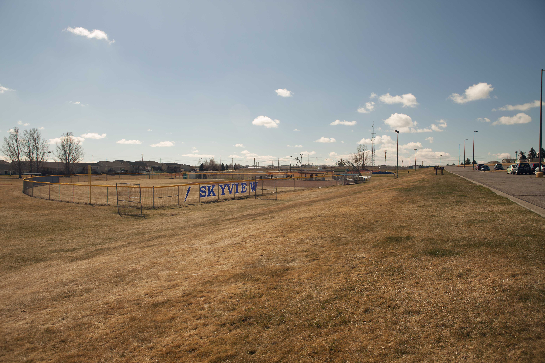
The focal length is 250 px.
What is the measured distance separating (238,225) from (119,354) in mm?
9964

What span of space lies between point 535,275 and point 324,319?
4208 millimetres

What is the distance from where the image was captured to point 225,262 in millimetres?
8781

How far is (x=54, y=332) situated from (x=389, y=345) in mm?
6663

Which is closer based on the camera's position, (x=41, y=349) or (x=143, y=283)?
(x=41, y=349)

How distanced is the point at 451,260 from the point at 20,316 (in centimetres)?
1061

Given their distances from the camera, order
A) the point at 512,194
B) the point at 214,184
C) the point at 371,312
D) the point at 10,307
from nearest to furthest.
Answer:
the point at 371,312
the point at 10,307
the point at 512,194
the point at 214,184

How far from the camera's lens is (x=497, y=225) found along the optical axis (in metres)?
8.23

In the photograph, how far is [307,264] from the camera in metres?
7.74

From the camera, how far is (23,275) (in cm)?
887

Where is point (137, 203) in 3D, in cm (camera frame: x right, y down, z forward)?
(-1350, 224, 2555)

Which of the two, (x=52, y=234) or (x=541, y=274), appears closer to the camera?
(x=541, y=274)

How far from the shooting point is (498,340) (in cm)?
366

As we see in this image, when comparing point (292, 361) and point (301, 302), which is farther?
point (301, 302)

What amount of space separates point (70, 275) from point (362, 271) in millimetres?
9488

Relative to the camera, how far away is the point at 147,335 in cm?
513

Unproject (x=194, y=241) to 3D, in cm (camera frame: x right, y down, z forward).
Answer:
(-367, 280, 1193)

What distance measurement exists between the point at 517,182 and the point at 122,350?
27772 mm

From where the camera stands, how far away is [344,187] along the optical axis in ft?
128

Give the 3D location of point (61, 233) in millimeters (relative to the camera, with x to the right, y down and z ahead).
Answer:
(-12083, 2985, 14617)

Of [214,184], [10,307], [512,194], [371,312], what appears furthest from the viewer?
[214,184]

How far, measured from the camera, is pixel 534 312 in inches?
158

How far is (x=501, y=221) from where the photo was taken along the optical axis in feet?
28.0
